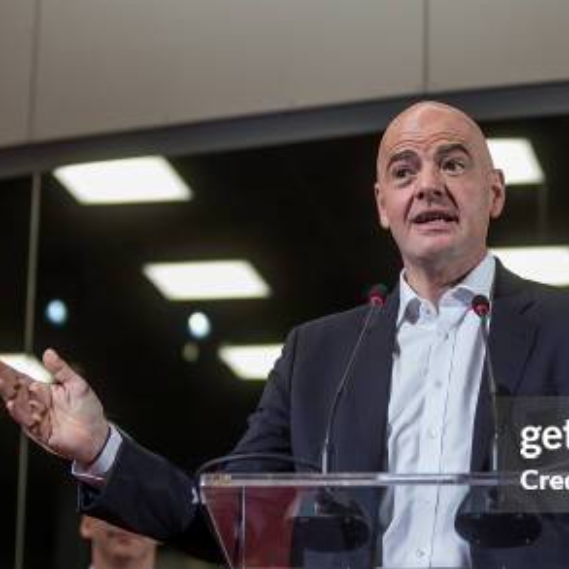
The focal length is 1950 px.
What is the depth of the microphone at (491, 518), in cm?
257.3
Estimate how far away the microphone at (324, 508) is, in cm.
260.0
